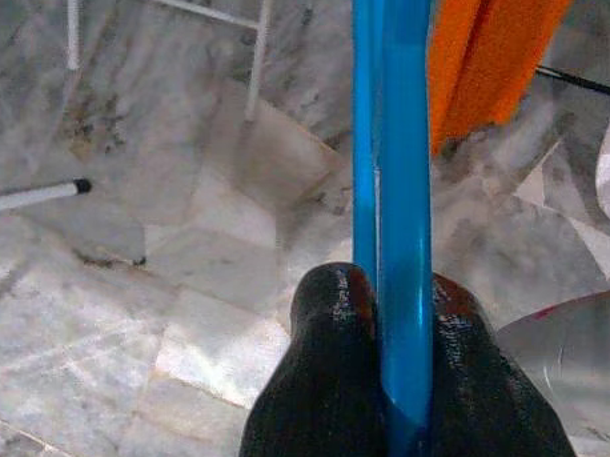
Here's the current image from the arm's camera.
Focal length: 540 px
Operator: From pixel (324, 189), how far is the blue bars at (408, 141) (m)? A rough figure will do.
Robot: ~0.99 metres
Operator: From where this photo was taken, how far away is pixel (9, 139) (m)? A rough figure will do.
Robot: ~1.05 metres
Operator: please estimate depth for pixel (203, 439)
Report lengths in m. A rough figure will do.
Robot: ~0.79 metres
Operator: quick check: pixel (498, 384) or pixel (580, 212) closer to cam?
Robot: Pixel (498, 384)
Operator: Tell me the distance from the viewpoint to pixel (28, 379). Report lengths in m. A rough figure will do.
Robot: ~0.81 metres
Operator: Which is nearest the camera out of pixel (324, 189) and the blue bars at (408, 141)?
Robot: The blue bars at (408, 141)
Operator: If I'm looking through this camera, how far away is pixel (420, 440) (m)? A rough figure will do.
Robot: ~0.06 metres
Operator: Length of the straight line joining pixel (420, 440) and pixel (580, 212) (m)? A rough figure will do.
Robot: ~1.20 metres
